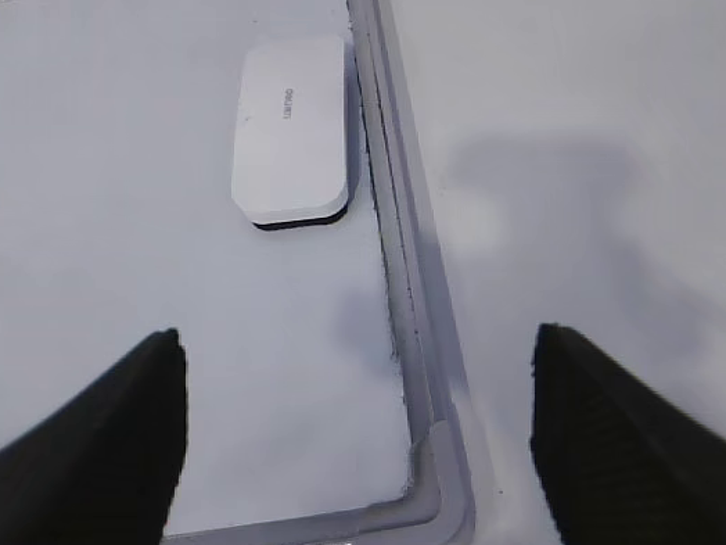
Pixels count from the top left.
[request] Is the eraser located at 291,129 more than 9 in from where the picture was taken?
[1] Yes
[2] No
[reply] 1
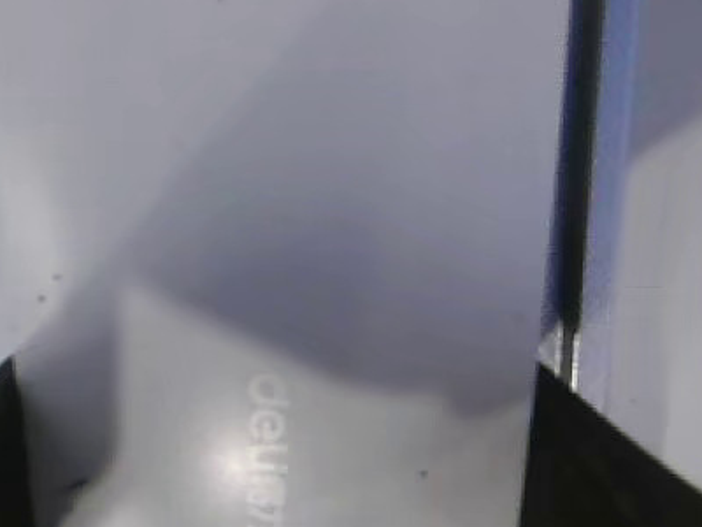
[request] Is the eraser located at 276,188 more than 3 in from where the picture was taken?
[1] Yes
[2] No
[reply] 1
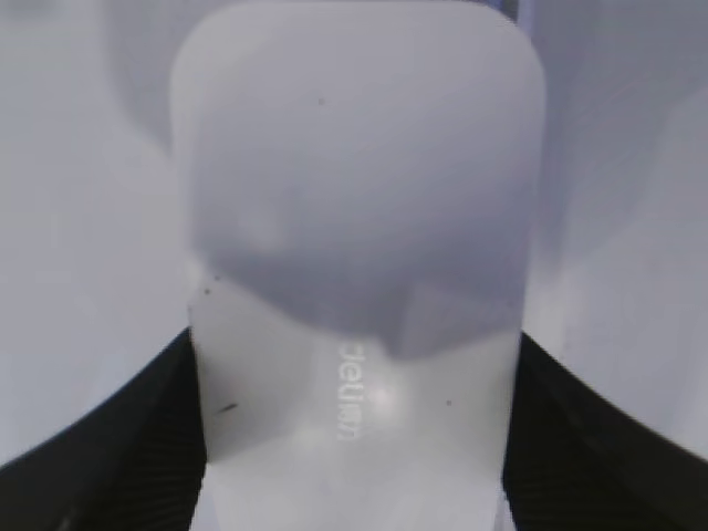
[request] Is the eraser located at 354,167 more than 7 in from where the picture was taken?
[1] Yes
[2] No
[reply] 2
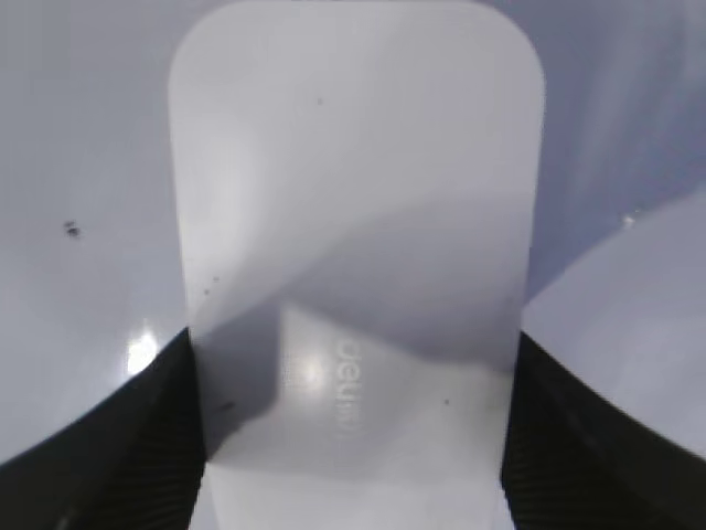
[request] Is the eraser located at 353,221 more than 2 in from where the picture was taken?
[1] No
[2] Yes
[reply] 2
